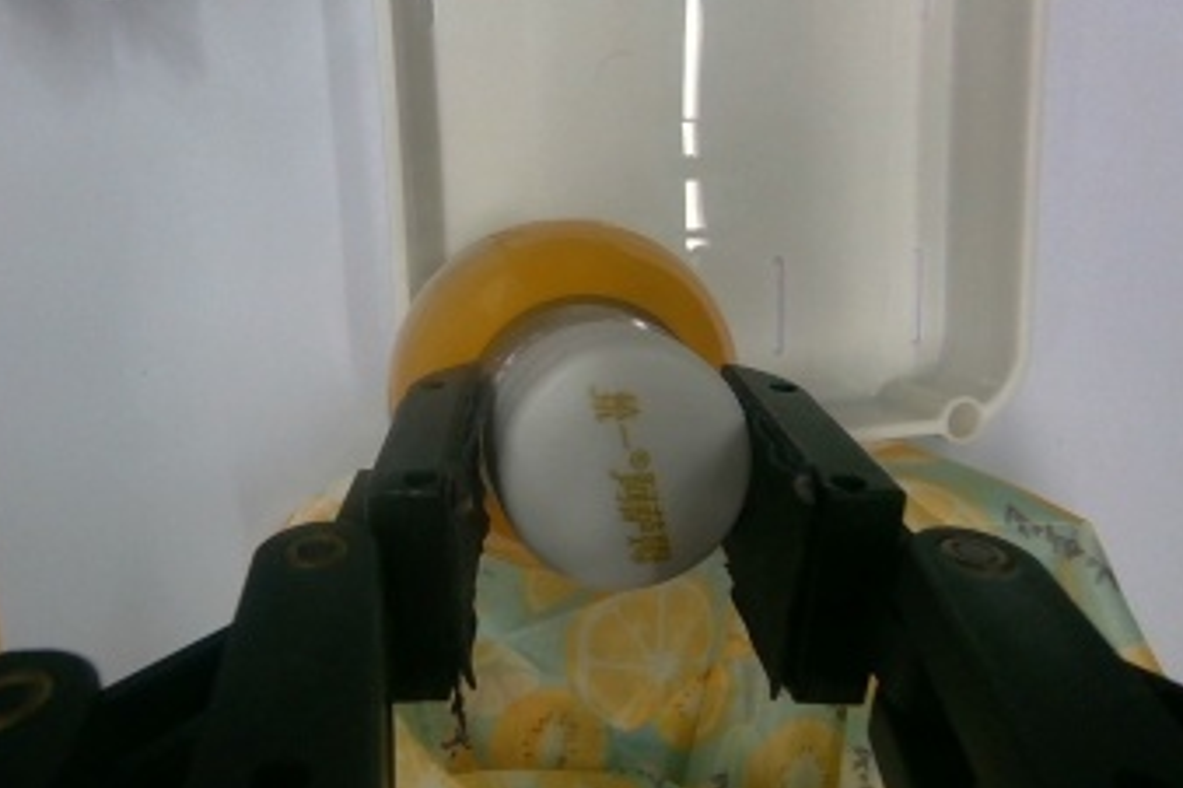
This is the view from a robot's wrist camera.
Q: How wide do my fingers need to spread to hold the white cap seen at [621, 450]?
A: 1.2 in
